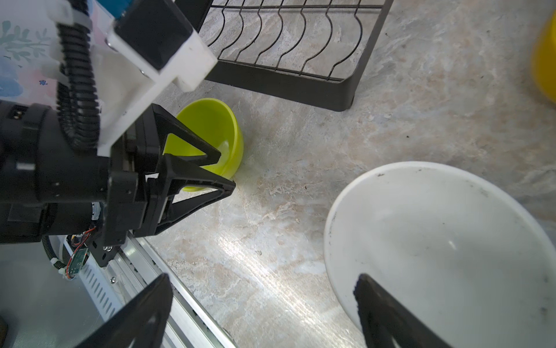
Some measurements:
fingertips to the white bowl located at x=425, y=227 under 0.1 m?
no
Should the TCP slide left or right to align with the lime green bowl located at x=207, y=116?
From the hand's current position, the lime green bowl located at x=207, y=116 is to the left.
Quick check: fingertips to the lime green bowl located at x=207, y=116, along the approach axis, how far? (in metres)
The gripper's remaining advance to be level with the lime green bowl located at x=207, y=116 is 0.216 m.
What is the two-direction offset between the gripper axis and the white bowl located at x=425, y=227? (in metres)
In the tool frame, pointing the fingers straight at the white bowl located at x=425, y=227 calls for a shift of 0.155 m right and 0.041 m down.
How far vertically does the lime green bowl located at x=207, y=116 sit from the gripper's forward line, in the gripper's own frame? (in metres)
Measured in the wrist cam image, the lime green bowl located at x=207, y=116's vertical distance from the end effector's aim line is 0.032 m up.
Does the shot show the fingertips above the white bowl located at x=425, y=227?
No.
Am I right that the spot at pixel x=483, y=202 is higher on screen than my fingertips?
Yes.
